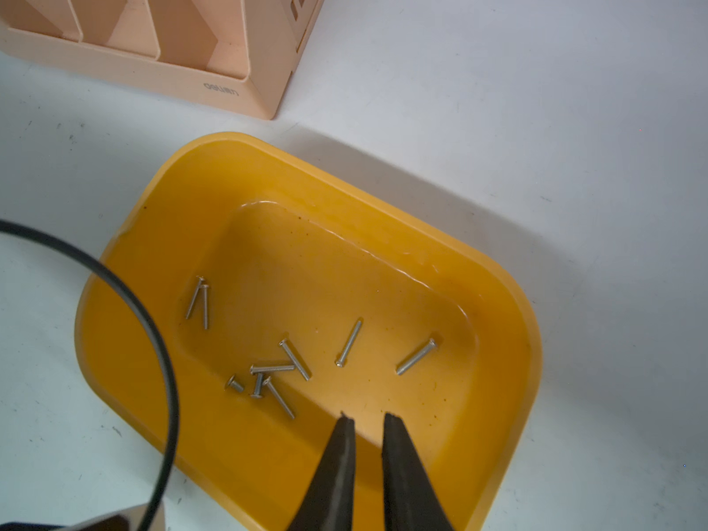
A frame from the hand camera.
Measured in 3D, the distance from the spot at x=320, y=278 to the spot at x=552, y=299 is 17 cm.
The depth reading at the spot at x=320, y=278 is 23 cm.
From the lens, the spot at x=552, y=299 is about 20 cm away.
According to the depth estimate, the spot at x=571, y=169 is 22 cm from the camera.
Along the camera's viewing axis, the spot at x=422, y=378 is 20 cm out.
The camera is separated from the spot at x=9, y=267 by 28 cm.
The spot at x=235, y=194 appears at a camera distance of 24 cm.
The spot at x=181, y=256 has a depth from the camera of 24 cm.
